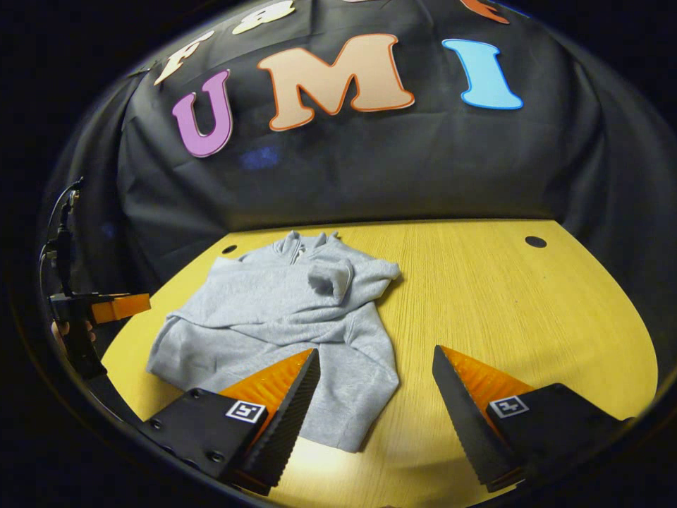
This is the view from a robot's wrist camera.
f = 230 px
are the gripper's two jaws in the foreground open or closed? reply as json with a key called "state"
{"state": "open"}
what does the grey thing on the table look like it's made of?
it looks like it's made of soft sweatshirt fabric.
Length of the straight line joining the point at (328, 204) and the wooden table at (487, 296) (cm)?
47.9 centimeters or so.
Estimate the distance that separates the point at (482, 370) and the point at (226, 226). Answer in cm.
Best guess: 86.5 centimeters.
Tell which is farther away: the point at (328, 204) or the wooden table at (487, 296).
That's the point at (328, 204).
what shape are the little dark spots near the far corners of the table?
round, like small ovals
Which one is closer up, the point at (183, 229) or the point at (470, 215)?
Closer: the point at (470, 215)
